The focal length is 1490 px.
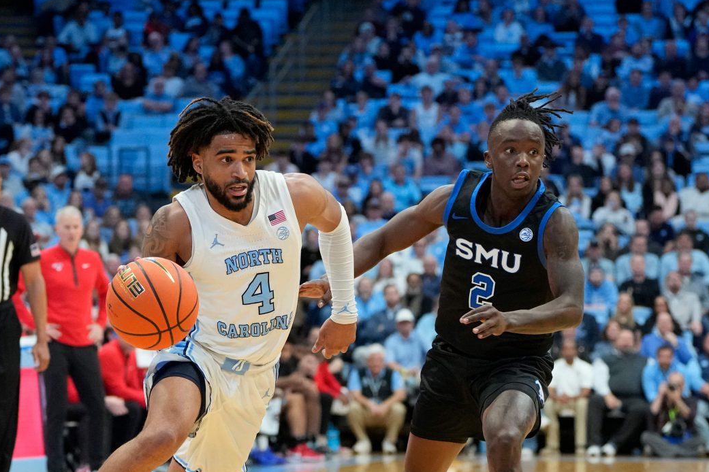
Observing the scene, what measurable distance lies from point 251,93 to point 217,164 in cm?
1760

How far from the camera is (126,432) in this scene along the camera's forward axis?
43.7ft

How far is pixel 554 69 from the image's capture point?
71.5 ft

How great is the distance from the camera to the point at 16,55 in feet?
78.9

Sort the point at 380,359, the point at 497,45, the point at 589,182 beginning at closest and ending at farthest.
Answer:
the point at 380,359 → the point at 589,182 → the point at 497,45

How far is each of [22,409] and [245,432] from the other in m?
6.81

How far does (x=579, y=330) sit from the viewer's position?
16.9m

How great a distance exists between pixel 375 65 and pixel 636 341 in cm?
830

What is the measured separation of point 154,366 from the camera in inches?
224

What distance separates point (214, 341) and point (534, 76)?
16.9m

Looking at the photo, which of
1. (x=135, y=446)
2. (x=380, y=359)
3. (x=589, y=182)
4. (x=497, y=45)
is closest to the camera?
(x=135, y=446)

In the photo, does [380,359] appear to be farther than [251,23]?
No

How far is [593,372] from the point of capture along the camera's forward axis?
16.3m

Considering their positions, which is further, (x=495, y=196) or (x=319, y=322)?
(x=319, y=322)

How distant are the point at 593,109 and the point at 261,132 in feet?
50.7

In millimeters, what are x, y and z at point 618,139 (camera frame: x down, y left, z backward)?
(-1290, -3527, -19958)

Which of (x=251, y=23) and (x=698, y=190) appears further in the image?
(x=251, y=23)

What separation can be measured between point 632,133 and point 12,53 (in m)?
10.3

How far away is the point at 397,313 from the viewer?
16.9 meters

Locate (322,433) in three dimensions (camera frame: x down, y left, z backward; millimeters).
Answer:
(2223, 359, -16765)

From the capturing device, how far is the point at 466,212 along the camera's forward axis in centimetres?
606

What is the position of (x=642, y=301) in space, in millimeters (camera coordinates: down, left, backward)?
(759, -3331, -17198)

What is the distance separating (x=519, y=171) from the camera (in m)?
5.81
